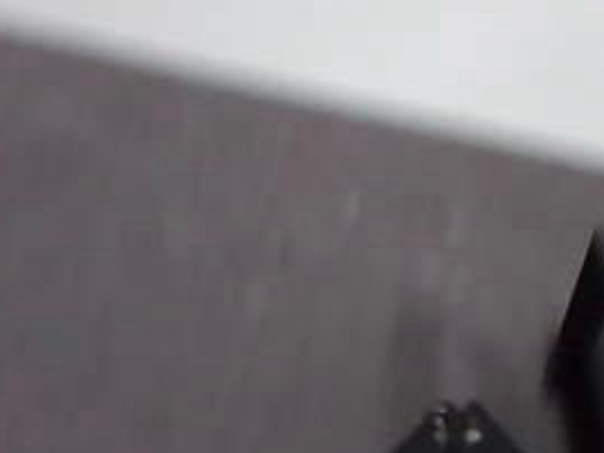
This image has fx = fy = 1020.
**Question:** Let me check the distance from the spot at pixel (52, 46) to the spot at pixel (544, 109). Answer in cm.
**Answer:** 35.0

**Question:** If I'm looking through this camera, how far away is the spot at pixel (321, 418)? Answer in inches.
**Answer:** 15.6

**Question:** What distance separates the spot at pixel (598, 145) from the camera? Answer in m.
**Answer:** 0.747

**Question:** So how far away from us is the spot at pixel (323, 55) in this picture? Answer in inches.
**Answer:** 29.2

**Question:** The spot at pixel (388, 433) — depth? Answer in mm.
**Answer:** 393

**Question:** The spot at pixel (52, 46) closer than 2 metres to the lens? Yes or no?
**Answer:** yes

